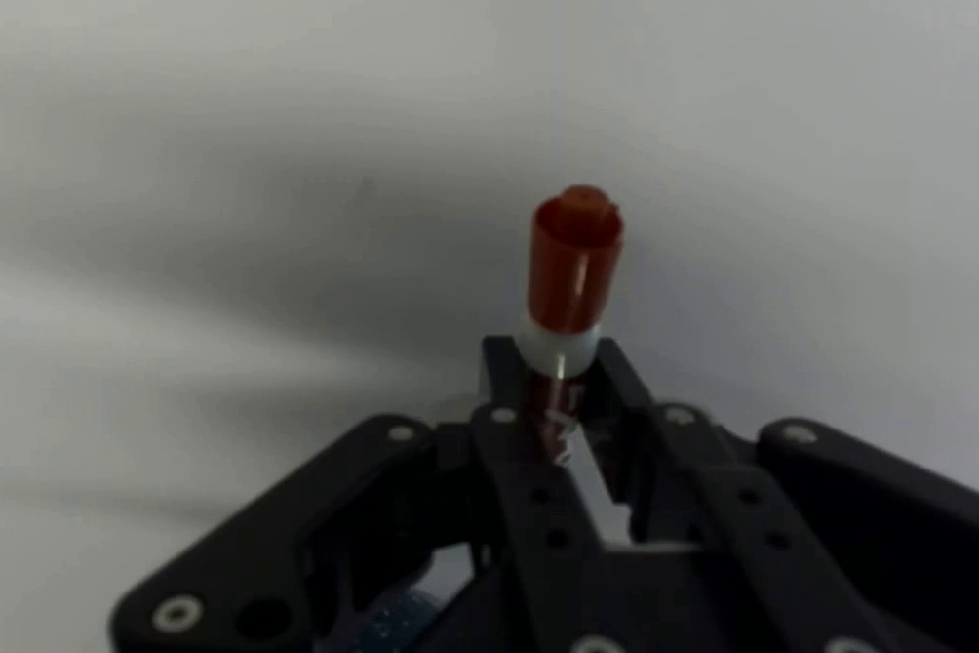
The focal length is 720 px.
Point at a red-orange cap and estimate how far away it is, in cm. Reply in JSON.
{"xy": [576, 224], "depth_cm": 13.5}
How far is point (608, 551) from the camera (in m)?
0.091
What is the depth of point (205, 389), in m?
0.189
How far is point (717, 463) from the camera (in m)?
0.108
